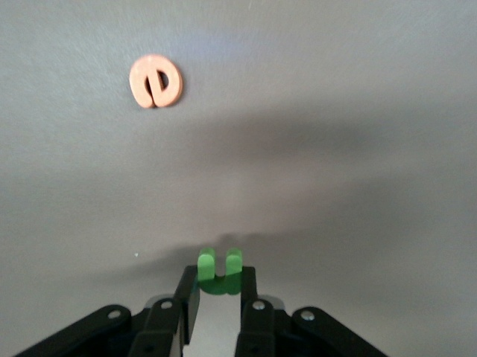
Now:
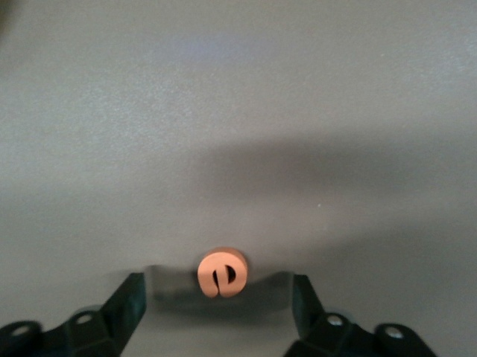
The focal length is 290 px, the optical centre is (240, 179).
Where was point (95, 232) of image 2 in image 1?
[16, 50]
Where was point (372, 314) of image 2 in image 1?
[305, 126]
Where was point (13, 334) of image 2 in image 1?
on the gripper
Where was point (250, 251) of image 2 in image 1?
[183, 63]
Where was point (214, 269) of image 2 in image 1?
[145, 78]
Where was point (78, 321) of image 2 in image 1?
on the gripper
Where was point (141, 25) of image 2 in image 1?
out of view
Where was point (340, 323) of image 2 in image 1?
on the gripper
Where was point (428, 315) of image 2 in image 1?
[357, 124]
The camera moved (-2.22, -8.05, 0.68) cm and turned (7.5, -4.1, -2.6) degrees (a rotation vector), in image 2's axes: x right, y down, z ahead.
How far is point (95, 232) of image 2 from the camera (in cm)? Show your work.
Match in image 1: (16, 50)
Lens distortion: small
With the camera's turn undone = (16, 50) rotated by (-7.5, 4.1, 2.6) degrees = (62, 90)
Disparity in y = 90 - 232 = -142 px
Pixels from centre = 90 - 179 = -89 px
Depth = (focal length * move down - pixels from centre * move ahead) / disparity = (290 * (-8.05) - (-89) * 0.68) / (-142) = (-2334.5 - (-60.52)) / (-142) = -2273.98 / (-142) = 16.0 cm
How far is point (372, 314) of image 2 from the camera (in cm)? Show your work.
Match in image 1: (305, 126)
Lens distortion: small
With the camera's turn undone = (305, 126) rotated by (-7.5, 4.1, 2.6) degrees = (328, 167)
Disparity in y = 167 - 314 = -147 px
Pixels from centre = 167 - 179 = -12 px
Depth = (focal length * move down - pixels from centre * move ahead) / disparity = (290 * (-8.05) - (-12) * 0.68) / (-147) = (-2334.5 - (-8.16)) / (-147) = -2326.34 / (-147) = 15.8 cm
